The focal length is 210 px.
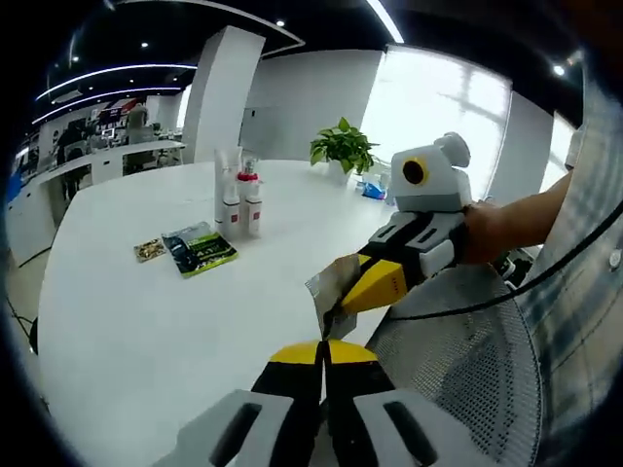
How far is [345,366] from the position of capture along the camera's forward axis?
78 mm

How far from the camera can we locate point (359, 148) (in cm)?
105.8

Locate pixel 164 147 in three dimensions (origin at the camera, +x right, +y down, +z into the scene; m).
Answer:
(-1.768, -1.111, 1.609)

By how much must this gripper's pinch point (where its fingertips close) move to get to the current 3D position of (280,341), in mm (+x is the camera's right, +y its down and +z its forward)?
(-47, 68, 110)

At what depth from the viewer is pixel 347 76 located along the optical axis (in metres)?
2.05

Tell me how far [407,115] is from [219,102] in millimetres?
2367

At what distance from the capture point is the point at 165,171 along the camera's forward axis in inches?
28.79

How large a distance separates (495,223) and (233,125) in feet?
10.11

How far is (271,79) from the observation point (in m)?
2.57

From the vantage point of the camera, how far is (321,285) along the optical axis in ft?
0.41

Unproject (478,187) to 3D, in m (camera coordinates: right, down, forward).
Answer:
(1.784, -0.665, 1.754)

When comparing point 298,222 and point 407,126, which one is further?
point 407,126

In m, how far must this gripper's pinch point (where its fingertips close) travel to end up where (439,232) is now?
0.12

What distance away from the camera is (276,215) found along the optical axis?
1.799ft

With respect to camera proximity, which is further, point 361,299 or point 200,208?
point 200,208

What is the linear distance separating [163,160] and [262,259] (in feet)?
14.56

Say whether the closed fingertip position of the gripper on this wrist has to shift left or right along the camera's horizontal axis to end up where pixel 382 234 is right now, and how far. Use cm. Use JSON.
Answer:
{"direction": "right", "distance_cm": 6.2}

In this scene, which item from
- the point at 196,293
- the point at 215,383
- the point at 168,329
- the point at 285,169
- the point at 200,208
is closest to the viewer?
the point at 215,383

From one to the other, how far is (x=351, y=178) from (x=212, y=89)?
2222 millimetres

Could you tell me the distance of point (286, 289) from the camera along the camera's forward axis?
1.047ft

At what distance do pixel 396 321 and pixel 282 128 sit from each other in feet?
10.61

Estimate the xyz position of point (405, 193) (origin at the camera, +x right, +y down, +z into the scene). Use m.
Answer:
(0.088, -0.055, 0.196)

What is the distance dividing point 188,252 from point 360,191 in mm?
875

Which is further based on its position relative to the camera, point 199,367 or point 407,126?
point 407,126

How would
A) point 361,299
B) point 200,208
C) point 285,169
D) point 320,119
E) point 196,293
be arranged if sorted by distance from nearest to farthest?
point 361,299 < point 196,293 < point 200,208 < point 285,169 < point 320,119

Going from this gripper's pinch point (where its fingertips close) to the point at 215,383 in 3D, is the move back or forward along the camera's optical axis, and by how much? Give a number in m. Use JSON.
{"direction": "forward", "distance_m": 0.036}

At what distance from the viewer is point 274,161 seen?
1349 mm
